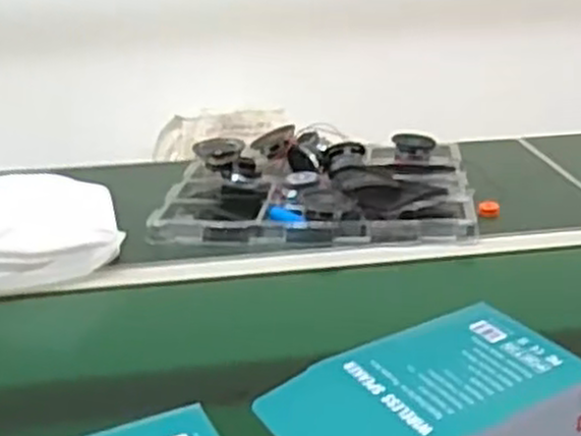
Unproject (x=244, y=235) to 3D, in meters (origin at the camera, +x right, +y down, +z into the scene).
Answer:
(-0.054, 0.022, 0.966)

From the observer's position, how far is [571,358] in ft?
1.209

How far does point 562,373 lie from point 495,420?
46 mm

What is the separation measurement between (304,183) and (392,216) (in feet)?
0.530

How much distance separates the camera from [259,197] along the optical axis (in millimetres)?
1059

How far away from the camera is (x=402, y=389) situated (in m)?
0.356

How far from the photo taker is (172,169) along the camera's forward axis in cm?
121.0

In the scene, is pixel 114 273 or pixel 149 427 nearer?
pixel 149 427

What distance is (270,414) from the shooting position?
1.135 feet

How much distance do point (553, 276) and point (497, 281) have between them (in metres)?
0.064

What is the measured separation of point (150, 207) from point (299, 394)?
74.3 cm

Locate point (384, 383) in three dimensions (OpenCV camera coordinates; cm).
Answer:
(4.3, 7.6, 36.1)

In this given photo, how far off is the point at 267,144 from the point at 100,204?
0.920 ft

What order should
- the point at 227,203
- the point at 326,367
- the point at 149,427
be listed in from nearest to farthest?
the point at 149,427 → the point at 326,367 → the point at 227,203

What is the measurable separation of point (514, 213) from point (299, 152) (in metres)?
0.442

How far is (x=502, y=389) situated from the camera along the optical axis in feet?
1.162

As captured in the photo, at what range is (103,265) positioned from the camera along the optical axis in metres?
0.914

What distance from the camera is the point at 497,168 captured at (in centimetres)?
135.3

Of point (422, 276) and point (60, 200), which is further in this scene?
point (60, 200)

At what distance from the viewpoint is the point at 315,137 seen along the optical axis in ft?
3.985

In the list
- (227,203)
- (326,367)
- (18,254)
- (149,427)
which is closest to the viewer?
(149,427)

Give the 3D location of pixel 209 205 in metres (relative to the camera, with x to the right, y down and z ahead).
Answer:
(-0.104, -0.016, 1.040)

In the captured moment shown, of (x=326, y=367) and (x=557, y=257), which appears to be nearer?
(x=326, y=367)
